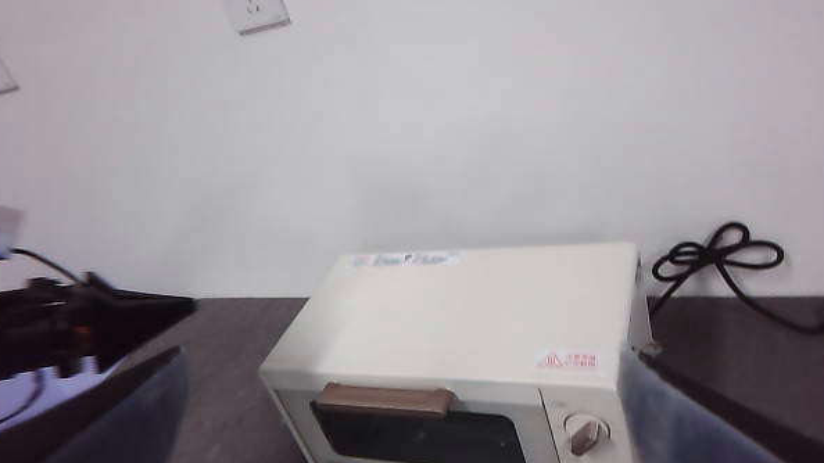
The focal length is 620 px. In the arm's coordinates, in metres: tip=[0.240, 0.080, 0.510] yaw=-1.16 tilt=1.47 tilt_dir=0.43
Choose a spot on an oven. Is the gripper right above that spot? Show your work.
Oven: at (470, 369)
Going straight down, the gripper lands: below the picture
Error right in the picture ≈ -0.005 m
Error up in the picture ≈ 0.334 m
Picture right, in the arm's axes = (cos(yaw), sin(yaw)) = (cos(-1.16), sin(-1.16)) = (0.399, -0.917)
Picture up, in the arm's axes = (-sin(yaw), cos(yaw)) = (0.917, 0.399)
Move = error right * picture right + error up * picture up = -0.005 * (0.399, -0.917) + 0.334 * (0.917, 0.399) = (0.304, 0.138) m
Target = tip + move = (0.240, 0.080) + (0.304, 0.138) = (0.544, 0.218) m
Distance to move = sqrt(0.304^2 + 0.138^2) = 0.334 m
Lined up (within 0.02 m)? 0.334 >= 0.02, so no
